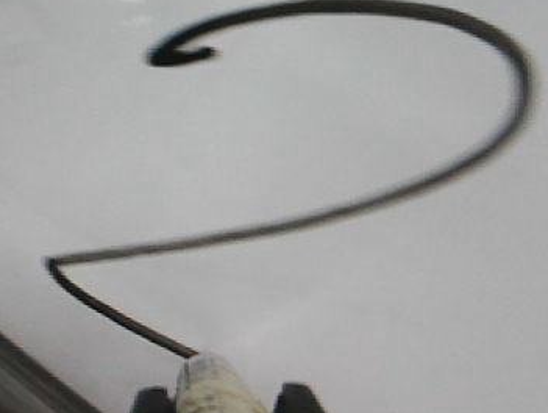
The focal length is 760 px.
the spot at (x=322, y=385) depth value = 18cm.
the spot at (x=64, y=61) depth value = 20cm.
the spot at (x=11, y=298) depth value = 20cm.
